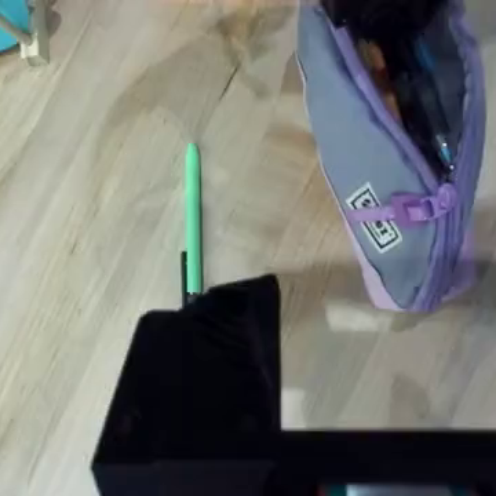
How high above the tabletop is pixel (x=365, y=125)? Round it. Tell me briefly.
Relative to the tabletop, the height of pixel (x=365, y=125) is 0.08 metres.
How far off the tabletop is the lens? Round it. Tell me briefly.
The camera is 0.35 metres above the tabletop.
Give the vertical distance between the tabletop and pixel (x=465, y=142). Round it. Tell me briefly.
Relative to the tabletop, the height of pixel (x=465, y=142) is 0.09 metres.
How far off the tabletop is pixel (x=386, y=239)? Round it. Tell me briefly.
Measured up from the tabletop, pixel (x=386, y=239) is at 0.06 metres.
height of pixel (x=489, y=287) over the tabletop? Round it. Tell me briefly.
Measured up from the tabletop, pixel (x=489, y=287) is at 0.00 metres.
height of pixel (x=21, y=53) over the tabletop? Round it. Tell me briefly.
Pixel (x=21, y=53) is 0.00 metres above the tabletop.
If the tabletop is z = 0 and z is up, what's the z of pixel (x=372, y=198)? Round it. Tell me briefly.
Measured up from the tabletop, pixel (x=372, y=198) is at 0.07 metres.
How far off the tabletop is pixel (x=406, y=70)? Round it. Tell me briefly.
Relative to the tabletop, the height of pixel (x=406, y=70) is 0.06 metres.
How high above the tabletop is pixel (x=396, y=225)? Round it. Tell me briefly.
Measured up from the tabletop, pixel (x=396, y=225) is at 0.07 metres.
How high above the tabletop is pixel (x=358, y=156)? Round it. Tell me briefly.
Pixel (x=358, y=156) is 0.07 metres above the tabletop.
